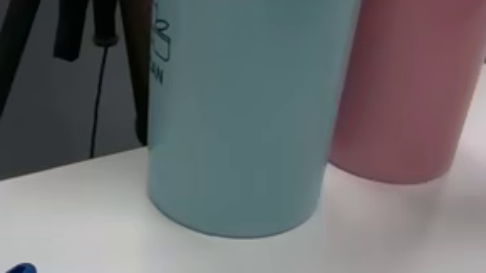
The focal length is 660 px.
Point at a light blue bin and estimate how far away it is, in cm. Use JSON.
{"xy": [250, 42], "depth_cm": 39.7}
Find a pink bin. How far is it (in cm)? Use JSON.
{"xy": [428, 12], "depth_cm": 49.9}
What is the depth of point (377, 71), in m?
0.533
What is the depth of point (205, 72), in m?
0.412
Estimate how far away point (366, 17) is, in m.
0.517
